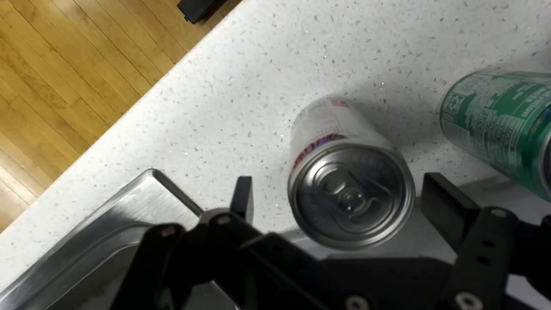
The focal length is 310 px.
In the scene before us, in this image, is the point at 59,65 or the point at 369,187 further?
the point at 59,65

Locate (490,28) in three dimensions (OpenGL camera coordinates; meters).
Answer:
(0.140, 0.081, -0.207)

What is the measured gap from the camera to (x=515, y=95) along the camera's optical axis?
153 millimetres

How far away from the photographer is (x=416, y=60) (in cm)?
21.6

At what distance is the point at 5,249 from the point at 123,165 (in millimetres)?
152

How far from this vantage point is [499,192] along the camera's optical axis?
226mm

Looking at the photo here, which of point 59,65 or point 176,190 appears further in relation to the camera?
point 59,65

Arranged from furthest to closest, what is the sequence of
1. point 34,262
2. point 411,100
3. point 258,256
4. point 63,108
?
1. point 63,108
2. point 34,262
3. point 411,100
4. point 258,256

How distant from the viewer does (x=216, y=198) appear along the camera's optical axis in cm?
26.0

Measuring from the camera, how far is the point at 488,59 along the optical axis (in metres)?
0.213

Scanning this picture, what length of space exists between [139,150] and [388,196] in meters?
0.197

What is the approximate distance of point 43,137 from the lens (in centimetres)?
123.1

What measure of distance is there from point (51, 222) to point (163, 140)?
0.444 feet

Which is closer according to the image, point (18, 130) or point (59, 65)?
point (59, 65)

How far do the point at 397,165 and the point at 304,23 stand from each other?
129 millimetres

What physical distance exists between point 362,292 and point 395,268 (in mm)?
25

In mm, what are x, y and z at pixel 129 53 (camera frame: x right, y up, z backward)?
(-530, 349, -1116)

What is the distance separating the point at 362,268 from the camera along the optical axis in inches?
3.58

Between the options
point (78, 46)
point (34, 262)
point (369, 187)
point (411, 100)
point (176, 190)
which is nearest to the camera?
point (369, 187)

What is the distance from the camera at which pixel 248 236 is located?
10.4 centimetres

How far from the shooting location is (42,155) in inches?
49.50

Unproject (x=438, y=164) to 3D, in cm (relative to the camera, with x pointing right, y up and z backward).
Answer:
(12.2, -1.0, -23.8)

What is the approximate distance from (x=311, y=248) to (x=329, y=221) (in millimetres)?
116
